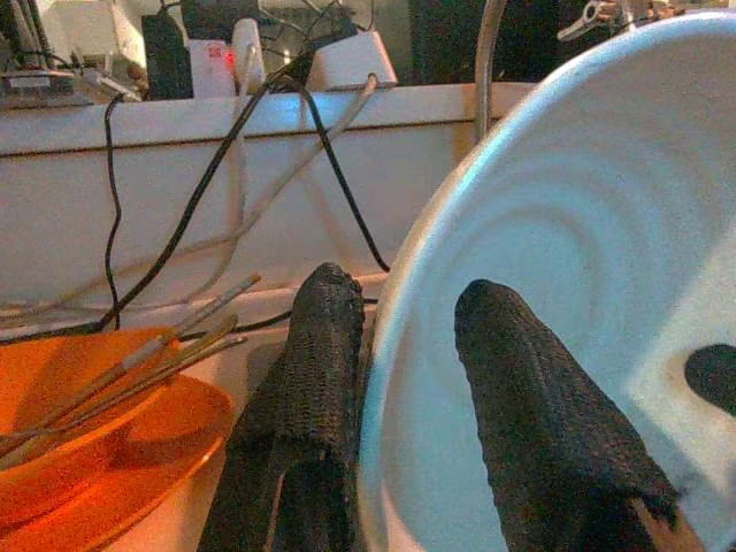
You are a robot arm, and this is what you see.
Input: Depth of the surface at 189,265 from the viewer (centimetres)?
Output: About 46.0 cm from the camera.
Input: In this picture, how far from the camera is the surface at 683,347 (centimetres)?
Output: Roughly 15.6 cm.
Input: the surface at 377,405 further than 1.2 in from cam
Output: Yes.
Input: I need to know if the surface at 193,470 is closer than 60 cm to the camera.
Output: Yes.
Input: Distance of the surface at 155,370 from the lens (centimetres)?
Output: Approximately 28.4 cm.
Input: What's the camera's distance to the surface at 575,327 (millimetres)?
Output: That's 151 mm.
